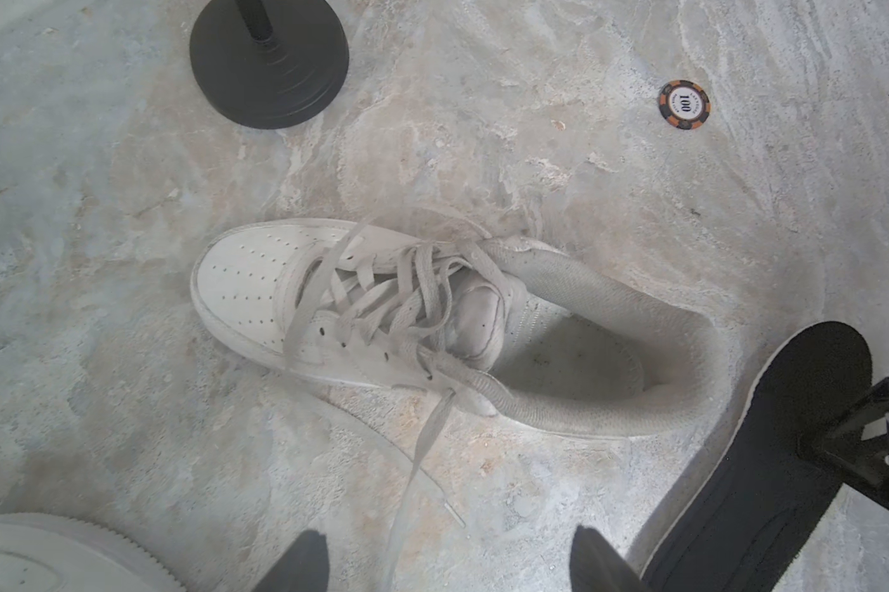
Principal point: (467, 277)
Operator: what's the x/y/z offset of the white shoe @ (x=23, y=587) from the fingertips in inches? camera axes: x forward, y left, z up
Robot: (4.3, 8.2, -3.1)
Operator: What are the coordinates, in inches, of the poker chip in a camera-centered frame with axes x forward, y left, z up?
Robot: (13.1, -7.1, 5.8)
